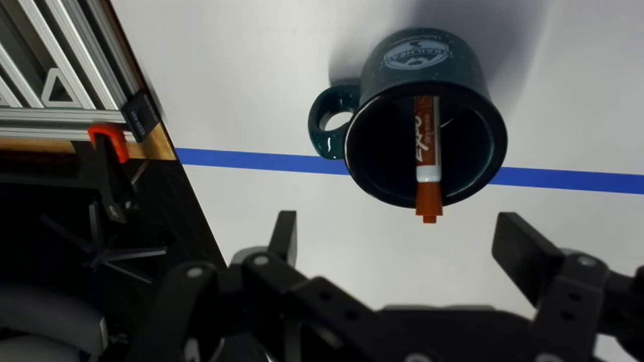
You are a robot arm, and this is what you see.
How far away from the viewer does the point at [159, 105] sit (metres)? about 0.361 metres
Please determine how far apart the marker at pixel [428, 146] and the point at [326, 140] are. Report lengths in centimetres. about 7.1 centimetres
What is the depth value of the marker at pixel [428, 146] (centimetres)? about 25.3 centimetres
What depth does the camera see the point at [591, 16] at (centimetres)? about 25.1 centimetres
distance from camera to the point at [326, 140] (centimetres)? about 26.5 centimetres
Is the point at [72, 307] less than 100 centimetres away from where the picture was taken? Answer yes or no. no
